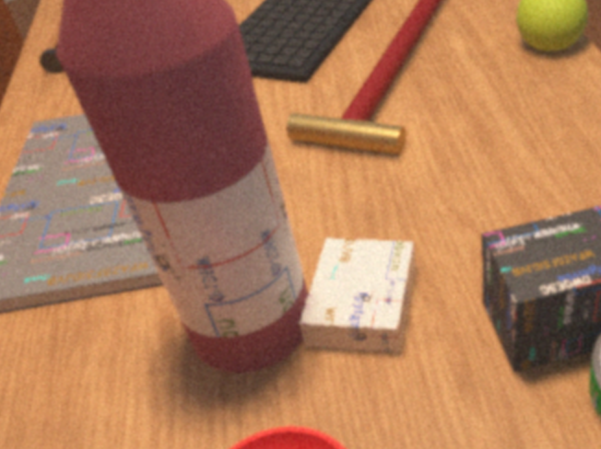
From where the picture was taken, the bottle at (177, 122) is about 35.2 centimeters away.
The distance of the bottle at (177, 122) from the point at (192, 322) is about 15.9 centimeters.
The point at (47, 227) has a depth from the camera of 62.0 centimeters.
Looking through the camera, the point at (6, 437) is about 48.9 centimeters away.
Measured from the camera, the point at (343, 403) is 45.3 centimeters away.
